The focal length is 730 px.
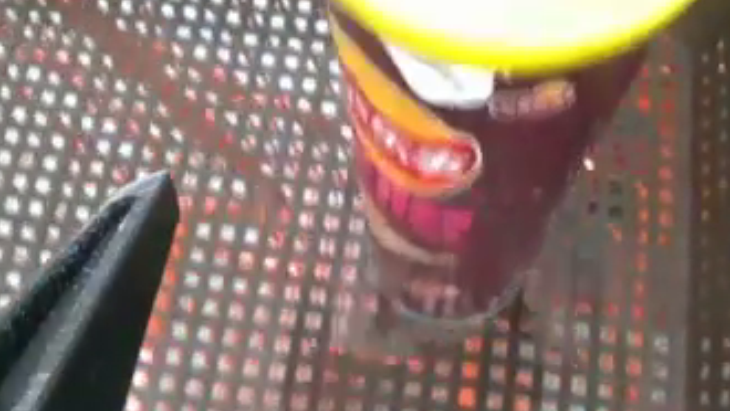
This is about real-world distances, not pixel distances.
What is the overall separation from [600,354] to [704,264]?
0.184ft

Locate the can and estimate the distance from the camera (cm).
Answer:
(467, 166), 14.0 cm

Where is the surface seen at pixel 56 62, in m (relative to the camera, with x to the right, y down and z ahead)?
(-0.143, -0.066, 0.346)

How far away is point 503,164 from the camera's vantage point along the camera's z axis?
13.9 cm

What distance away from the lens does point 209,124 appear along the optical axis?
330 millimetres

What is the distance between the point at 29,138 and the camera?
1.088 feet

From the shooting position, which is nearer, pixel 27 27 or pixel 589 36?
pixel 589 36

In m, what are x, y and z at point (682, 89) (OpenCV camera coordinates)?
(0.144, -0.053, 0.324)

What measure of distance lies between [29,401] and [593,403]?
241 mm

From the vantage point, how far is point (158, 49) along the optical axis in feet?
1.142

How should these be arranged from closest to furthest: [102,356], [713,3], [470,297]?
[102,356] < [470,297] < [713,3]

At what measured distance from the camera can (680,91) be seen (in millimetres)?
323

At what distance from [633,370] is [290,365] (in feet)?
0.452

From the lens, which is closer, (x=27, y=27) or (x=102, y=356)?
(x=102, y=356)

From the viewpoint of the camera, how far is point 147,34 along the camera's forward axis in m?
0.349

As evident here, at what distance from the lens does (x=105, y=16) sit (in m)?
0.353

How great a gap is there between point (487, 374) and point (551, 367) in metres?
0.026

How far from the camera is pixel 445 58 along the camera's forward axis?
10.7 centimetres
